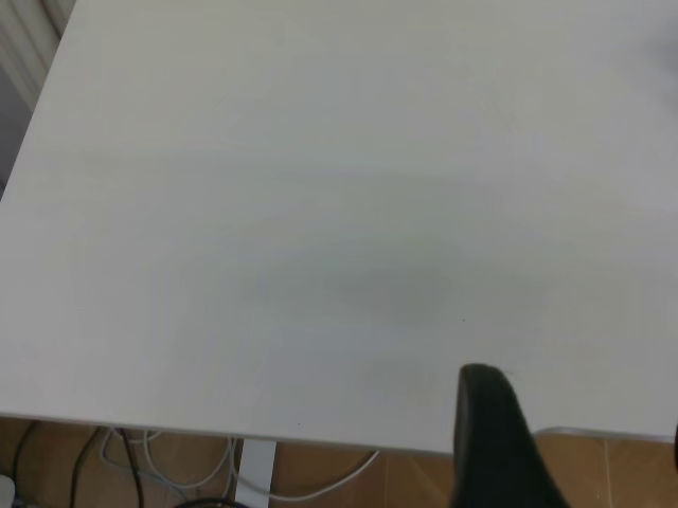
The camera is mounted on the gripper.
Would you say the point at (269, 401) or the point at (127, 485) is farther from the camera?
The point at (127, 485)

How far away from the viewer does the point at (87, 82) sit? [cm]
Approx. 58.1 cm

I'd like to know the distance between the point at (20, 363) and the point at (87, 82). [cm]
Approx. 26.1 cm

Please estimate how far the point at (434, 323) lies from the point at (127, 485). [cm]
Approx. 98.8 cm

Estimate depth: the point at (183, 333). [cm]
Approx. 47.1 cm

Looking at this photo, what's the depth of the point at (20, 363)? [cm]
Approx. 46.2 cm

What depth would a depth sensor at the camera report for the point at (434, 323)? [cm]
Approx. 47.3 cm

Estimate how far from the lens the point at (393, 120) is. [cm]
Approx. 55.9 cm

